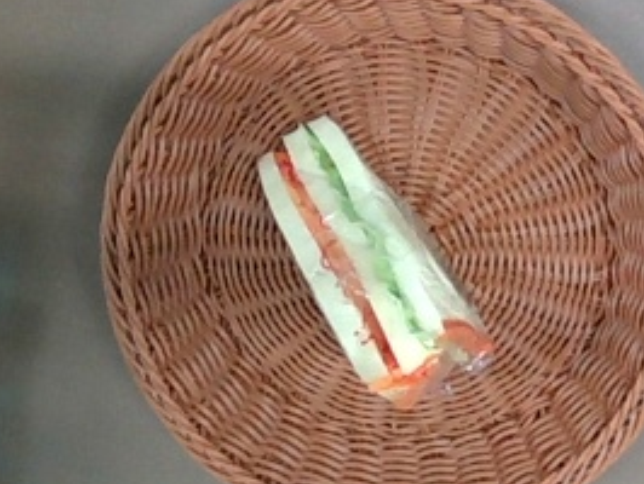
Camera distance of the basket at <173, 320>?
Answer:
about 51.6 cm
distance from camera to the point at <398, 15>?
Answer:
about 45.2 cm
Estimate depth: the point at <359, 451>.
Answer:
about 52.5 cm
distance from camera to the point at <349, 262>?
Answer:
about 42.3 cm
